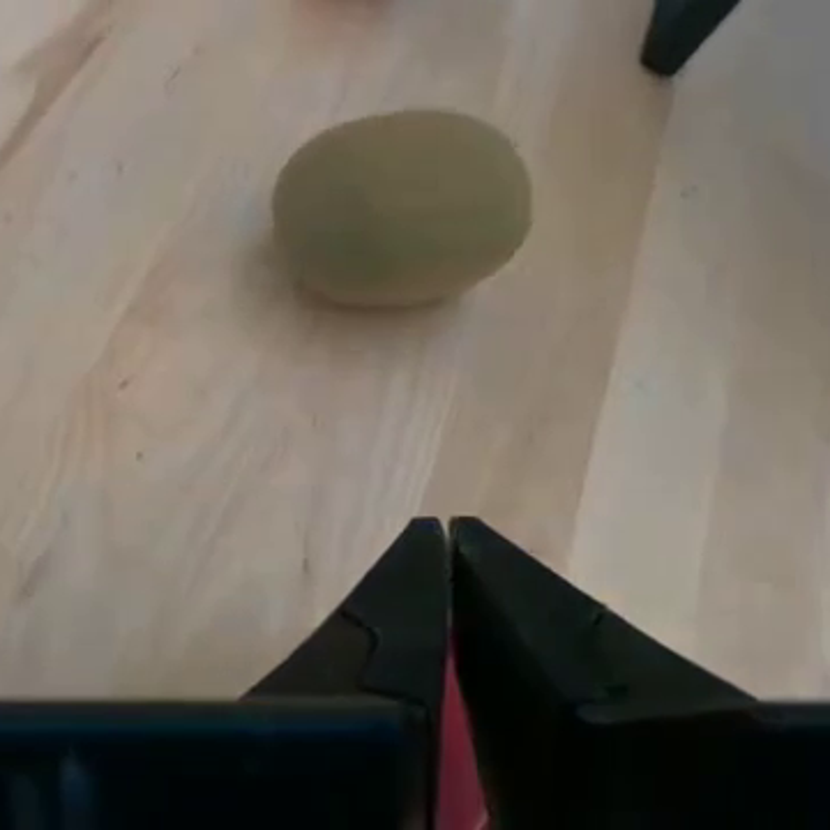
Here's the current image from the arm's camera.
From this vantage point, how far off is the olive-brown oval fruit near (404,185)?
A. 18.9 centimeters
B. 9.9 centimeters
A
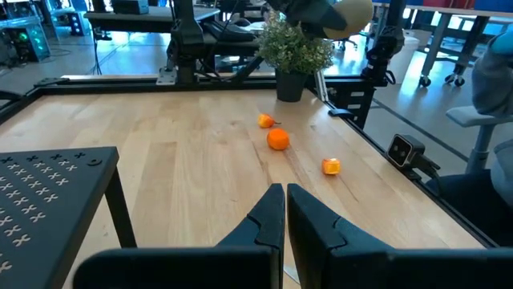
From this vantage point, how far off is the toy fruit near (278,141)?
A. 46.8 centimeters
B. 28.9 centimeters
A
